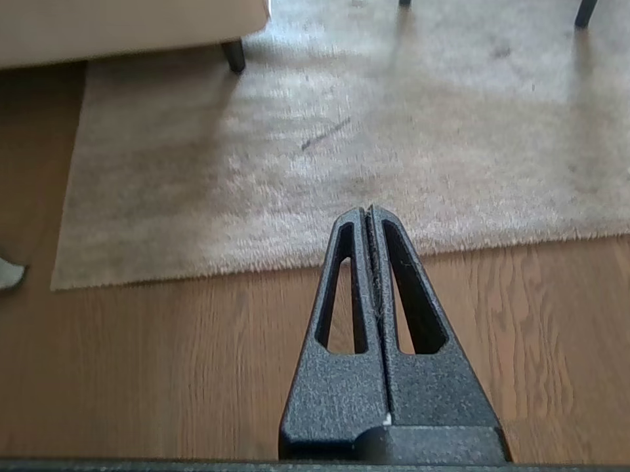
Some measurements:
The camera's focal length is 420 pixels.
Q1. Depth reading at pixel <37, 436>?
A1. approximately 68.9cm

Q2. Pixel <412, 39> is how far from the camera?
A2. approximately 89.8cm

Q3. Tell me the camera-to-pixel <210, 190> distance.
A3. approximately 81.0cm

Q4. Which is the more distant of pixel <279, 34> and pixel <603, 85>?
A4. pixel <279, 34>

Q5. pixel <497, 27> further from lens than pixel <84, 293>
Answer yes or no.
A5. yes

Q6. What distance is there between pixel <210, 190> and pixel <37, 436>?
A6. approximately 49.2cm

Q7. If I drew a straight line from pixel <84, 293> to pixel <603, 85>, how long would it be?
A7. approximately 105.9cm

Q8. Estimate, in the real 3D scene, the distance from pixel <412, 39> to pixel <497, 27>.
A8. approximately 18.4cm

